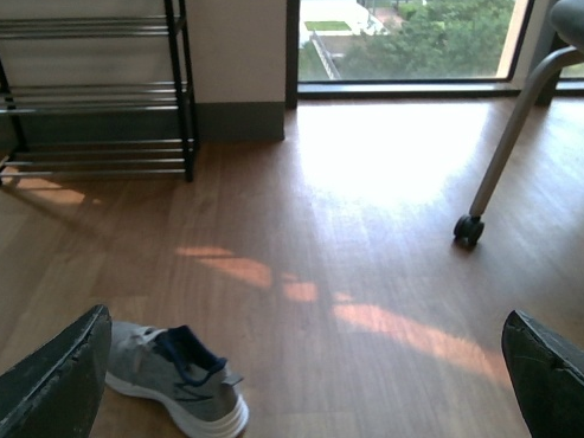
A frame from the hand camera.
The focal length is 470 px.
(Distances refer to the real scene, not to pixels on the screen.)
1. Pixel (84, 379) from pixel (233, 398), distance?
They're about 21.6 in apart.
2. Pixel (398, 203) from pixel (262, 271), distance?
They're about 15.7 in apart.
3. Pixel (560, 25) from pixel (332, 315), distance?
They're about 23.3 in apart.
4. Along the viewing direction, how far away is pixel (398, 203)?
Maybe 43.5 in.
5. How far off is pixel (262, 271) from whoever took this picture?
Somewhere near 34.6 in.
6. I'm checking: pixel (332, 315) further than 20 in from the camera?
yep
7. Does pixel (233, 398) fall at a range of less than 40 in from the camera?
yep
